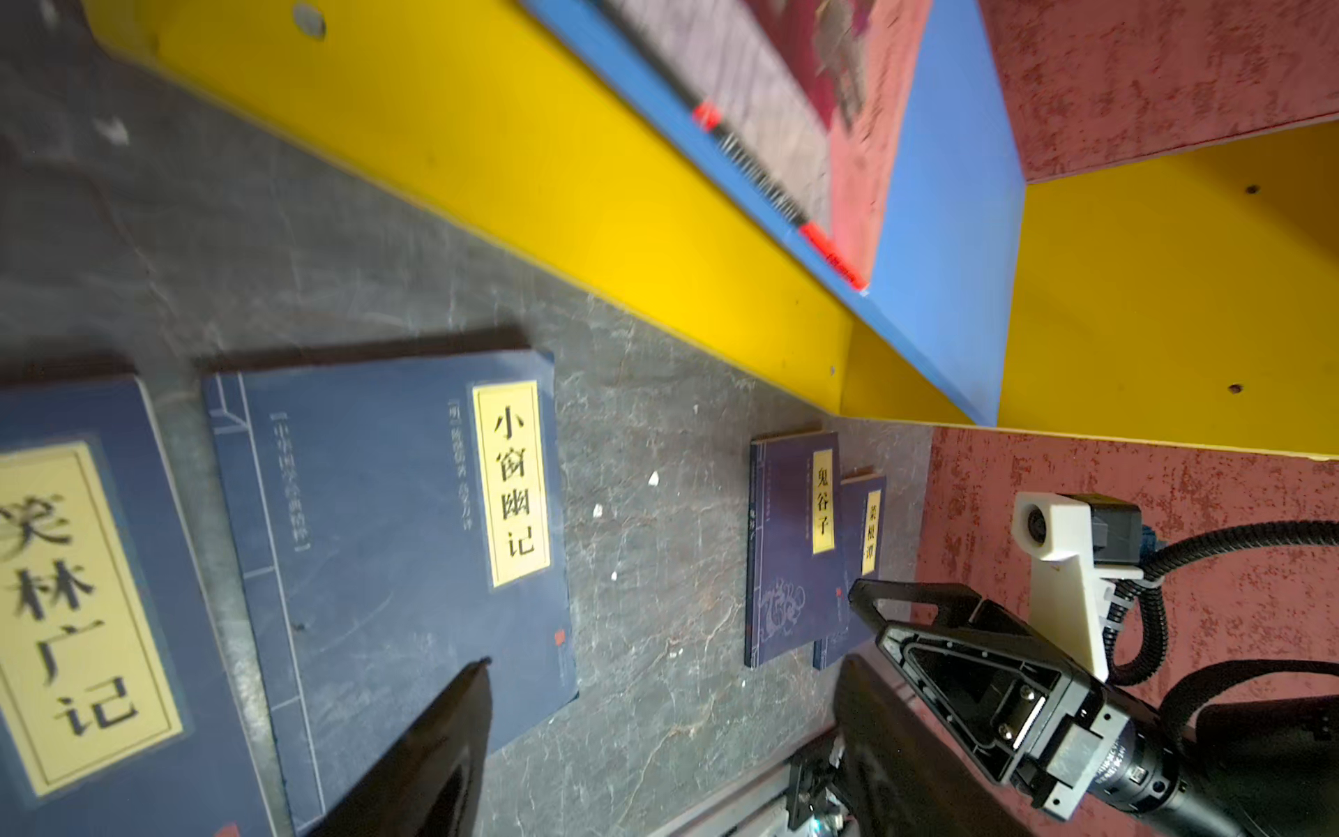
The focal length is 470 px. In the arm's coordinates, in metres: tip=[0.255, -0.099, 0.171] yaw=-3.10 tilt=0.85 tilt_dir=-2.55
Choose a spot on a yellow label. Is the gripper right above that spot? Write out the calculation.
Yellow label: at (504, 402)
Going straight down, the gripper lands at: (408, 526)
Gap right in the image ≈ 0.042 m
Gap up in the image ≈ 0.049 m
Image right, in the arm's axes = (cos(yaw), sin(yaw)) = (cos(-3.10), sin(-3.10)) = (-0.999, -0.042)
Image up, in the arm's axes = (-sin(yaw), cos(yaw)) = (0.042, -0.999)
Move = gap right · image right + gap up · image up = 0.042 · (-0.999, -0.042) + 0.049 · (0.042, -0.999) = (-0.040, -0.051) m
New position = tip + move = (0.255, -0.099) + (-0.040, -0.051) = (0.215, -0.150) m
Length of the move = √((-0.040)² + (-0.051)²) = 0.065 m
Lined up (within 0.02 m)? 0.065 ≥ 0.02, so no
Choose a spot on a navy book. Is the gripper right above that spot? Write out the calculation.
Navy book: at (388, 466)
Going straight down, the gripper lands at: (408, 526)
Gap right in the image ≈ -0.007 m
Gap up in the image ≈ 0.025 m
Image right, in the arm's axes = (cos(yaw), sin(yaw)) = (cos(-3.10), sin(-3.10)) = (-0.999, -0.042)
Image up, in the arm's axes = (-sin(yaw), cos(yaw)) = (0.042, -0.999)
Move = gap right · image right + gap up · image up = -0.007 · (-0.999, -0.042) + 0.025 · (0.042, -0.999) = (0.008, -0.025) m
New position = tip + move = (0.255, -0.099) + (0.008, -0.025) = (0.263, -0.124) m
Length of the move = √(0.008² + (-0.025)²) = 0.026 m
Lined up (within 0.02 m)? 0.026 ≥ 0.02, so no
